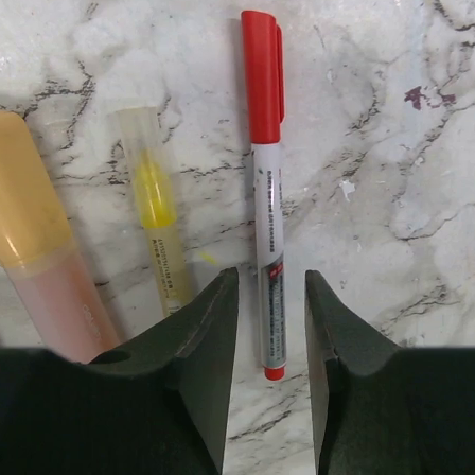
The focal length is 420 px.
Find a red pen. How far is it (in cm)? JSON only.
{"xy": [266, 185], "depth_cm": 15.0}
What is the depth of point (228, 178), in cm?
15.3
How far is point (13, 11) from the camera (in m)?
0.118
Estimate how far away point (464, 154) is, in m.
0.186
